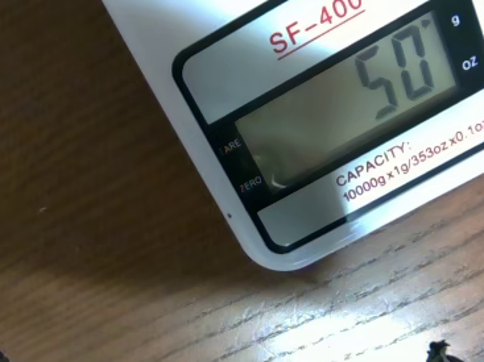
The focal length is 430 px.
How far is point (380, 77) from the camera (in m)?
0.10
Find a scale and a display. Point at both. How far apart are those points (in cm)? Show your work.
Scale: at (348, 98), depth ~ 10.2 cm
Display: at (379, 86), depth ~ 10.2 cm
Offset in the image plane ~ 0.8 cm
Depth offset = 10.2 - 10.2 = 0.0 cm
Straight-line distance = sqrt(offset in the image plane**2 + depth offset**2) = sqrt(0.8**2 + 0.0**2) = 0.8 cm
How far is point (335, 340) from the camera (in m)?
0.14
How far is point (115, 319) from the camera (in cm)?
13.4
